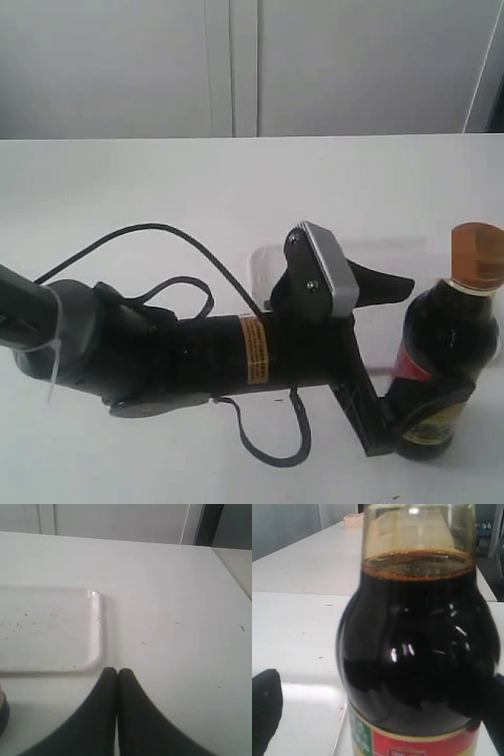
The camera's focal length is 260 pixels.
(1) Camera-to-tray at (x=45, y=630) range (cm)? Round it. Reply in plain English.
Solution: Seen from the camera, the tray at (x=45, y=630) lies at a depth of 37 cm.
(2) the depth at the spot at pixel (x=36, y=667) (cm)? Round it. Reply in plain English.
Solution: The spot at pixel (x=36, y=667) sits 32 cm from the camera.
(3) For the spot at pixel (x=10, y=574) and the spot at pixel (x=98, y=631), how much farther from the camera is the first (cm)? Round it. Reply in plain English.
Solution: The depth offset of the spot at pixel (x=10, y=574) relative to the spot at pixel (x=98, y=631) is 11 cm.
